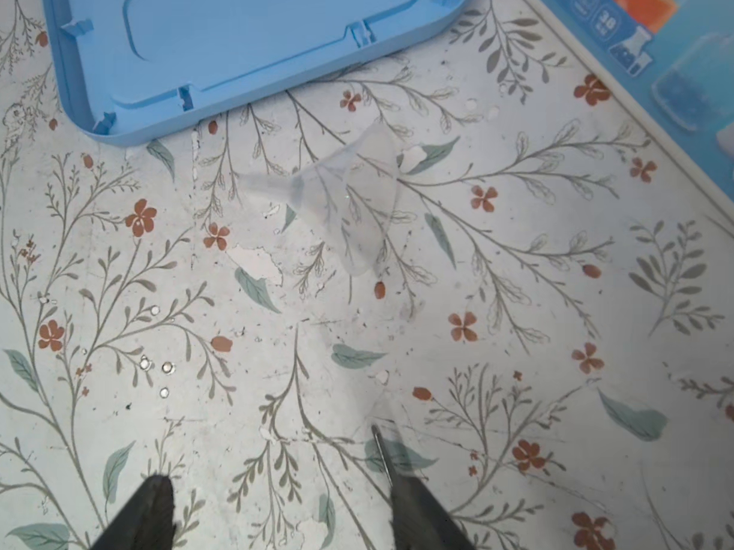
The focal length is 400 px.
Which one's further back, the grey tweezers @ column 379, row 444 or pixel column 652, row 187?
pixel column 652, row 187
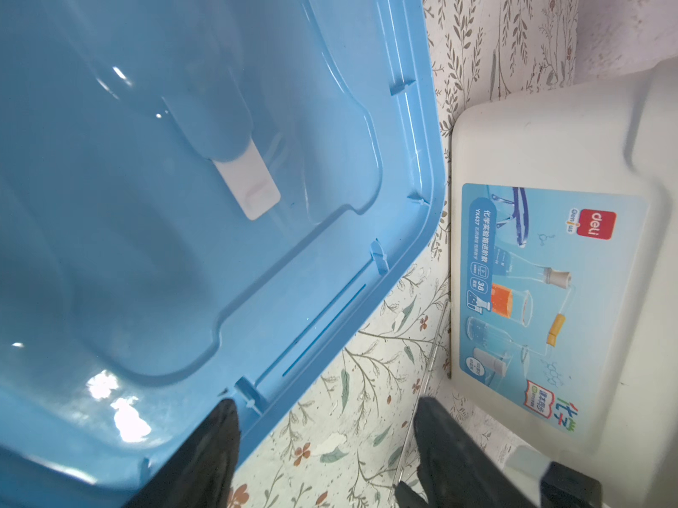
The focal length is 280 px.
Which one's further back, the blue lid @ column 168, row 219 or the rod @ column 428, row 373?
rod
